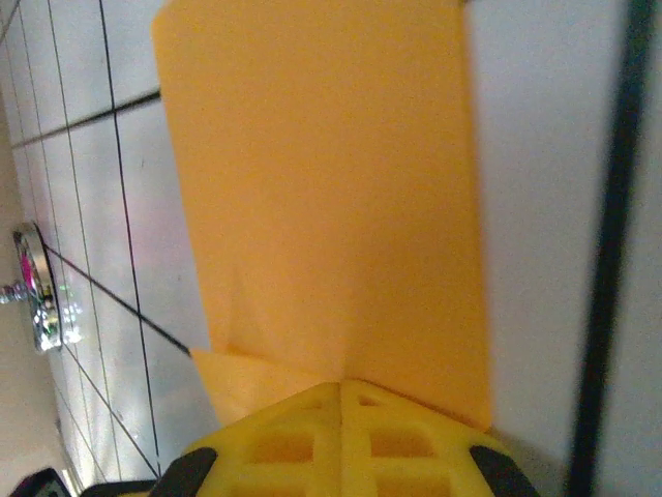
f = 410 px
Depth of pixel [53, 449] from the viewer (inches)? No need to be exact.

24 in.

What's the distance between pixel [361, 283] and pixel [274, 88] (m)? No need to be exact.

0.05 m.

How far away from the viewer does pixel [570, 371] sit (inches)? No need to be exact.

2 in.

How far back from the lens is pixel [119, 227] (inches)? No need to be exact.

8 in.

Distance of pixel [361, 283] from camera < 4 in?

Yes.

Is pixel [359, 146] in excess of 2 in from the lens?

Yes.

